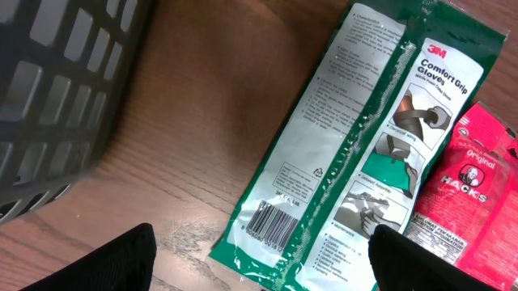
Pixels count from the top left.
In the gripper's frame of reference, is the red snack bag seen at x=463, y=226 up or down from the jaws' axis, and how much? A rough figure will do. Down by 8 centimetres.
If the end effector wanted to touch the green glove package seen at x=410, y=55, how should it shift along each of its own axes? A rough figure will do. Right by 13 centimetres, up by 4 centimetres, forward by 17 centimetres.
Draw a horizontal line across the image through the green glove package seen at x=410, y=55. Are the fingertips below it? Yes.
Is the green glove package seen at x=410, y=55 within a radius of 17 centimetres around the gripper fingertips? No.
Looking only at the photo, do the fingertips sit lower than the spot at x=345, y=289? No.
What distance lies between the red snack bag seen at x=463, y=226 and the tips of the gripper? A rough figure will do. Approx. 20 centimetres.
